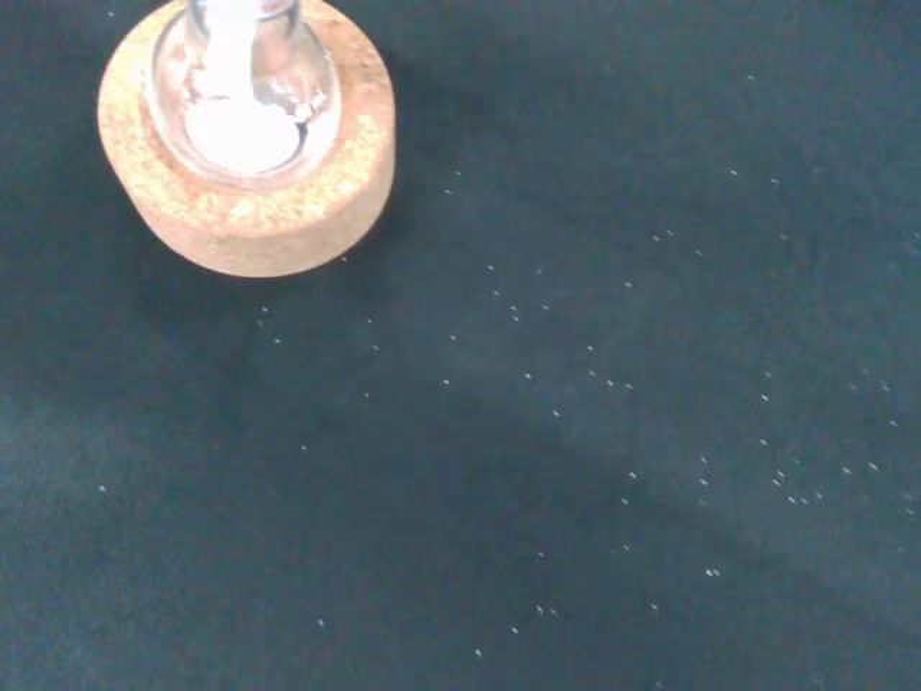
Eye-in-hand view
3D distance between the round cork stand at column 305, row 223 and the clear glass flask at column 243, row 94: 35 mm
